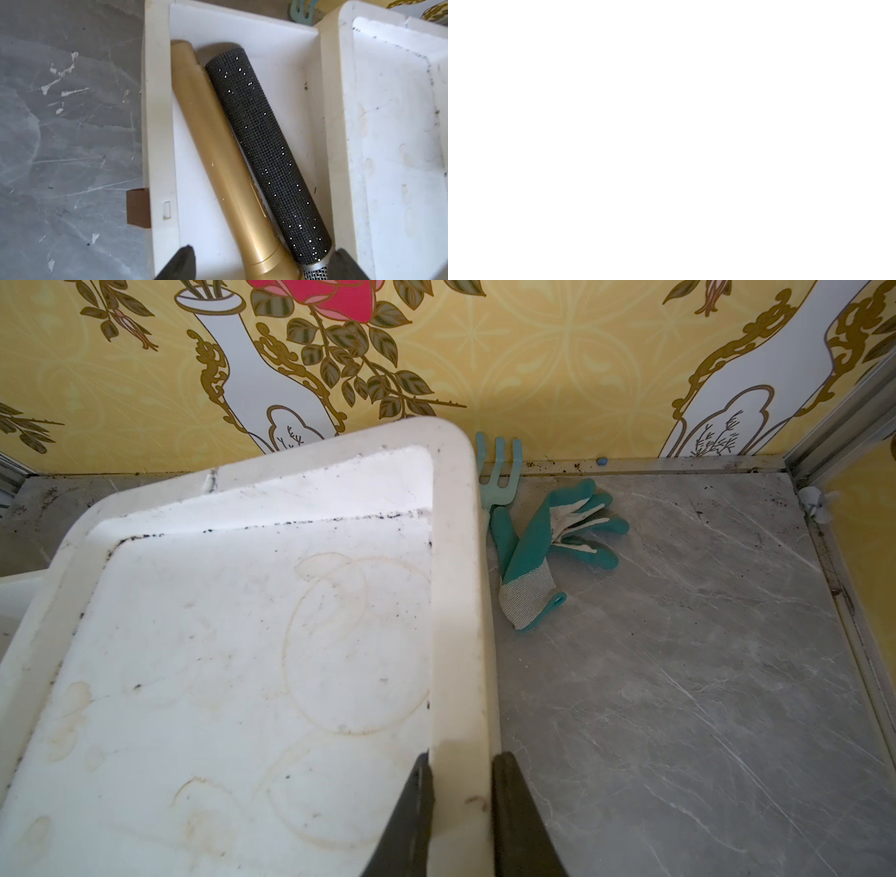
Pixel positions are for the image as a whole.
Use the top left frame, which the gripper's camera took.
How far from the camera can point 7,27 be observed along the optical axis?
0.299 meters

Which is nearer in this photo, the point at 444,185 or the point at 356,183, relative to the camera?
the point at 356,183

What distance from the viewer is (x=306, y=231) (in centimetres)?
19.4

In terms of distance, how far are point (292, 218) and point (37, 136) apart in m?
0.297

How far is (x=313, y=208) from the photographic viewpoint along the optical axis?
201 mm

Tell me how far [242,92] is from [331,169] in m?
0.092

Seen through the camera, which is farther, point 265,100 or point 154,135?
point 265,100

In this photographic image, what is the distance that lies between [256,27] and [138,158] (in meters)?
0.238

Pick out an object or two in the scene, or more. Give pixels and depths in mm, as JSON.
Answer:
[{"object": "gold microphone", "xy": [229, 158], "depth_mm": 185}, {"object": "drawer", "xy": [157, 108], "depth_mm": 138}]

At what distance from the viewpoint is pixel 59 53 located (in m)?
0.317

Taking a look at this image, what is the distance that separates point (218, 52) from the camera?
8.14 inches

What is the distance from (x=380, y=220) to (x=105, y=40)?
380 mm

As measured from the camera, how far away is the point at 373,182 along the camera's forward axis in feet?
0.597

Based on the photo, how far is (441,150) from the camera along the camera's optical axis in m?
0.223

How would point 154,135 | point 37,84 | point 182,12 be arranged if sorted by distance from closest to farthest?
point 154,135
point 182,12
point 37,84

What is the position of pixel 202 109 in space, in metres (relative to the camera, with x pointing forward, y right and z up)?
(0.185, -0.015, 0.023)

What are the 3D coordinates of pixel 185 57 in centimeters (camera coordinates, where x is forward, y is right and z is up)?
(18.7, -2.8, 6.1)

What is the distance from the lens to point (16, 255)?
287mm
